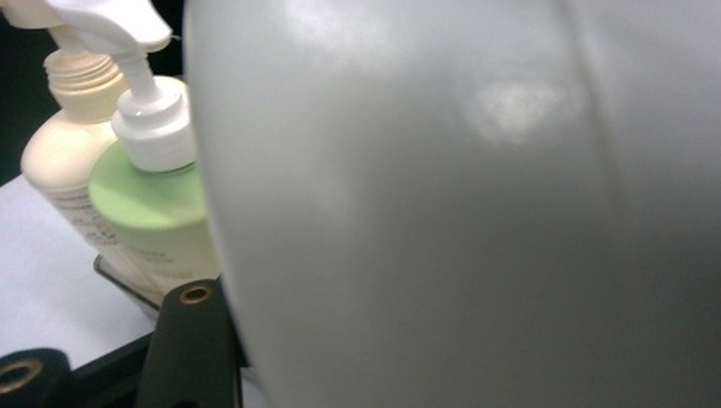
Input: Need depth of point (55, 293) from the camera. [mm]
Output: That's 328 millimetres.
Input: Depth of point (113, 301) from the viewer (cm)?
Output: I'd estimate 32.3 centimetres.
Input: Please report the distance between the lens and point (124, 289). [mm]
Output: Roughly 250 millimetres from the viewpoint.
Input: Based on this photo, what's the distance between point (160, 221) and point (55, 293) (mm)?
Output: I get 272 millimetres.
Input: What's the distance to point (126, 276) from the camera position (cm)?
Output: 24.6 centimetres, roughly.
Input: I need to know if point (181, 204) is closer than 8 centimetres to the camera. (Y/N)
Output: N
